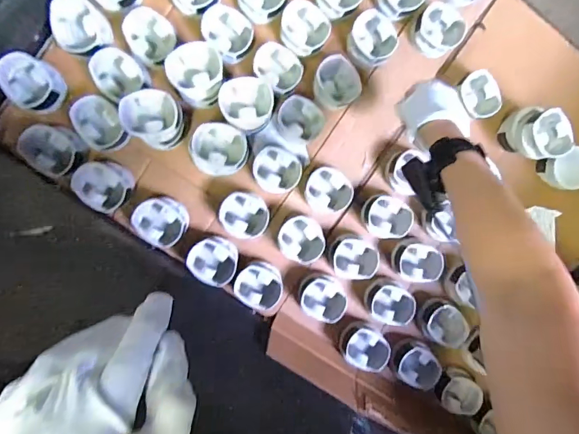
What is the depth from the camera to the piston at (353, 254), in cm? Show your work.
Opposite edges: (328, 257), (379, 257)
Actual size parallel to the image plane ~ 8.9 cm
Apparent size = 379 - 328 = 51 px
Focal length ~ 410 px
Distance = focal length * actual size / apparent size = 410 * 8.9 / 51 = 71.5 cm
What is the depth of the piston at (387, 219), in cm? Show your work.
Opposite edges: (361, 217), (415, 217)
Actual size parallel to the image plane ~ 9.3 cm
Apparent size = 415 - 361 = 54 px
Distance = focal length * actual size / apparent size = 410 * 9.3 / 54 = 70.6 cm
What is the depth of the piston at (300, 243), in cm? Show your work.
Opposite edges: (301, 214), (301, 264)
Actual size parallel to the image plane ~ 8.5 cm
Apparent size = 264 - 214 = 50 px
Distance = focal length * actual size / apparent size = 410 * 8.5 / 50 = 69.7 cm
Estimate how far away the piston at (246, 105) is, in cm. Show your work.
Opposite edges: (246, 75), (246, 133)
Actual size parallel to the image plane ~ 8.8 cm
Apparent size = 133 - 75 = 58 px
Distance = focal length * actual size / apparent size = 410 * 8.8 / 58 = 62.2 cm
